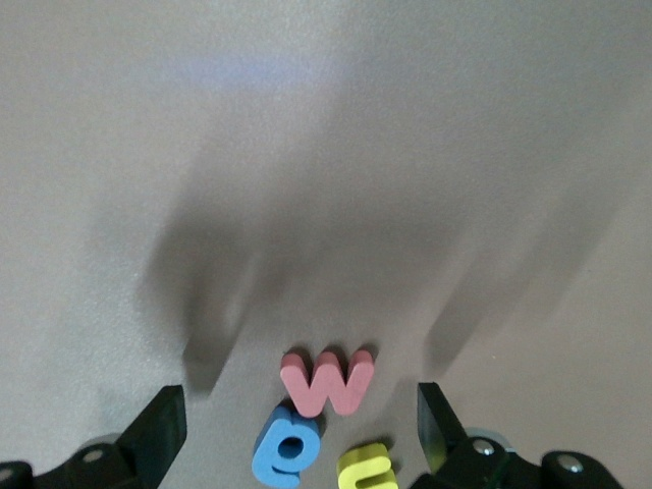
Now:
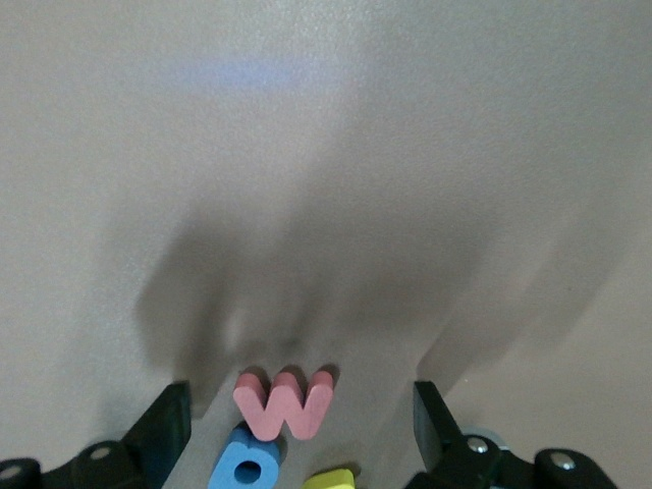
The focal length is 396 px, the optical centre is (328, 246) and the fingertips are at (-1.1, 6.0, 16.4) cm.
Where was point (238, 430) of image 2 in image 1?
[281, 408]
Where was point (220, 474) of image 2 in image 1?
[264, 450]
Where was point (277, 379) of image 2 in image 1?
[320, 358]
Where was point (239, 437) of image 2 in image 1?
[283, 414]
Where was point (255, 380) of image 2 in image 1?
[299, 360]
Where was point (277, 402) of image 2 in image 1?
[321, 380]
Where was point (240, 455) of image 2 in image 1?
[285, 432]
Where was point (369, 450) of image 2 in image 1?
[402, 423]
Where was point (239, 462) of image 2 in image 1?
[283, 438]
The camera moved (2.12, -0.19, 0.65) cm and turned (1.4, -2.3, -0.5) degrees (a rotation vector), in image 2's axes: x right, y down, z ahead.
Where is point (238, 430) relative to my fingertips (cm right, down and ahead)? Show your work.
Same point in image 1: (281, 408)
Lens distortion: small
Without the rotation = (281, 408) rotated by (-1.4, 2.3, 0.5) degrees = (295, 418)
Shift in x = 295 − 238 = 57 px
Pixels from centre = 295 − 328 = -33 px
Depth = (focal length × move right − pixels from centre × move ahead) ÷ shift = (396 × 2.12 − (-33) × 0.65) ÷ 57 = (839.52 − (-21.45)) ÷ 57 = 860.97 ÷ 57 = 15.1 cm
Right of the camera = (x − centre x) × depth ÷ focal length = (238 − 328) × 15.1 ÷ 396 = -3.4 cm
Down from the camera = (y − centre y) × depth ÷ focal length = (430 − 246) × 15.1 ÷ 396 = 7.0 cm
Offset = (right, down, depth) − fingertips = (-3.4, 7.0, 15.1) − (-1.1, 6.0, 16.4) = (-2.3, 1.0, -1.3) cm
Between the fingers? maybe
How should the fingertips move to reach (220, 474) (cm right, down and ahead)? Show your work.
Same point in image 1: (264, 450)
Lens distortion: small
Without the rotation = (264, 450) rotated by (-1.4, 2.3, 0.5) degrees = (278, 461)
Shift in x = 278 − 220 = 58 px
Pixels from centre = 278 − 328 = -50 px
Depth = (focal length × move right − pixels from centre × move ahead) ÷ shift = (396 × 2.12 − (-50) × 0.65) ÷ 58 = (839.52 − (-32.5)) ÷ 58 = 872.02 ÷ 58 = 15.0 cm
Right of the camera ≈ -4.1 cm
Down from the camera ≈ 8.8 cm
Offset = (right, down, depth) − fingertips = (-4.1, 8.8, 15.0) − (-1.1, 6.0, 16.4) = (-3.0, 2.8, -1.4) cm
Between the fingers? no
